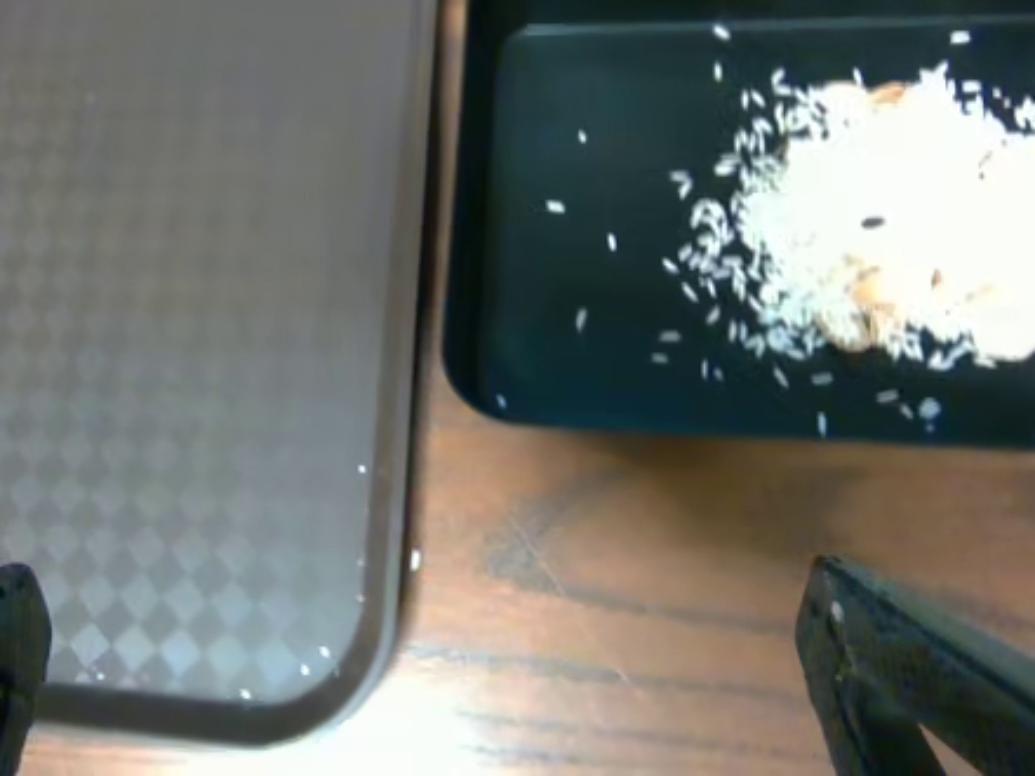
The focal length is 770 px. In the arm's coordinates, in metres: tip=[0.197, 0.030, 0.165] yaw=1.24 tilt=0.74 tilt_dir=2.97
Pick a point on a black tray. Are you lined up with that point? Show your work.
Black tray: at (62, 368)
Where the gripper would land if lowered straight down: (486, 604)
Error right in the image ≈ -0.171 m
Error up in the image ≈ 0.090 m
Image right, in the arm's axes = (cos(yaw), sin(yaw)) = (cos(1.24), sin(1.24)) = (0.325, 0.946)
Image up, in the arm's axes = (-sin(yaw), cos(yaw)) = (-0.946, 0.325)
Move = error right * image right + error up * image up = -0.171 * (0.325, 0.946) + 0.090 * (-0.946, 0.325) = (-0.141, -0.133) m
Goal = tip + move = (0.197, 0.030) + (-0.141, -0.133) = (0.056, -0.103) m
Distance to move = sqrt((-0.141)^2 + (-0.133)^2) = 0.194 m
Lined up (within 0.02 m)? 0.194 >= 0.02, so no
